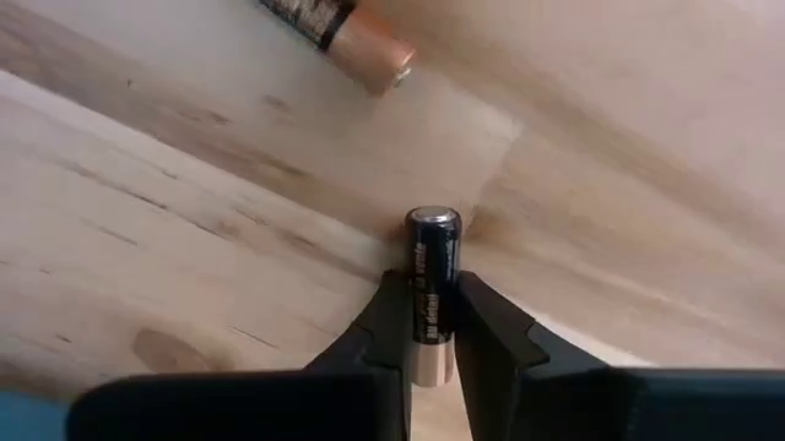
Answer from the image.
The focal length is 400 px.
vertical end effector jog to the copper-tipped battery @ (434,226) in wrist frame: 0.021 metres up
